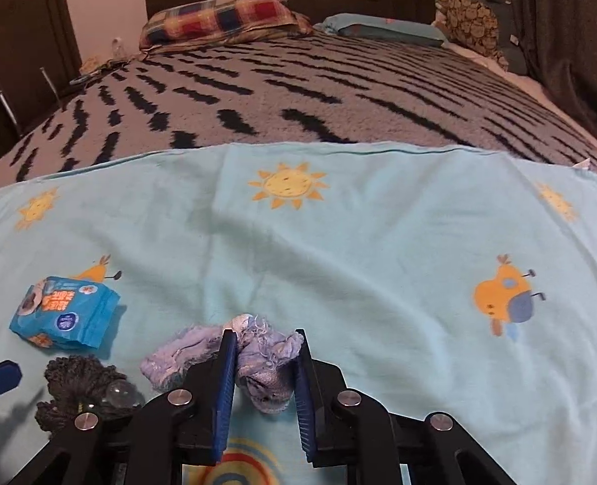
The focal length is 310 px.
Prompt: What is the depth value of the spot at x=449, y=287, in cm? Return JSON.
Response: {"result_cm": 16.6}

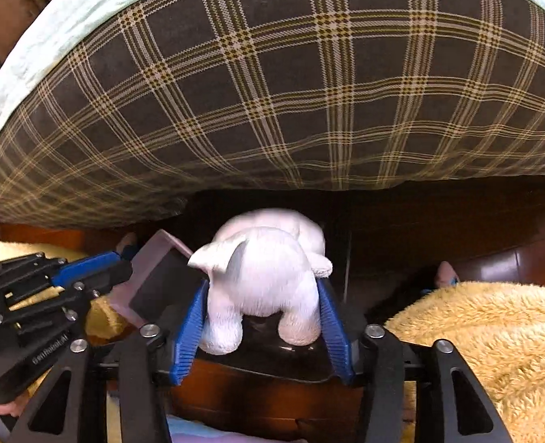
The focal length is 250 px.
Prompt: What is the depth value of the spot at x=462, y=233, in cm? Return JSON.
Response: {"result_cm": 35.6}

